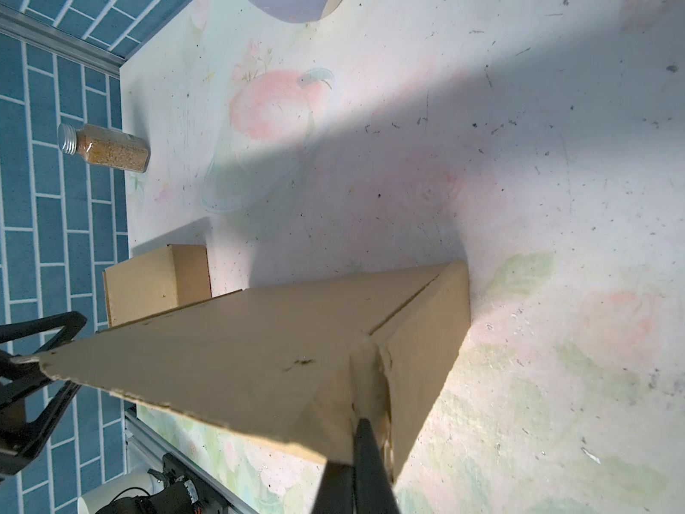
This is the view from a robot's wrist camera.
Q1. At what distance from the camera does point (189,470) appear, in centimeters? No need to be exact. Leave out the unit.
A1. 51

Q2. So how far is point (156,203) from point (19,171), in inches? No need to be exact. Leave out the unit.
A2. 10

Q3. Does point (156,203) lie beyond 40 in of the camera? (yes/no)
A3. No

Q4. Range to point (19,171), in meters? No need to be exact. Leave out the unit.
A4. 0.56

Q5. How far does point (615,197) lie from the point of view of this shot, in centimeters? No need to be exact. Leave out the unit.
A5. 18

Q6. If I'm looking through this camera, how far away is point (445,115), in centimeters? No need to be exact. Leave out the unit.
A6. 25

